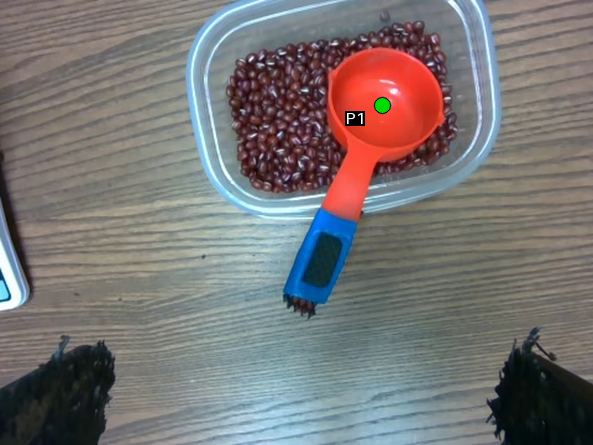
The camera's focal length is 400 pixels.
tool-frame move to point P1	right: 4.2 cm, up: 3.4 cm, forward: 17.6 cm
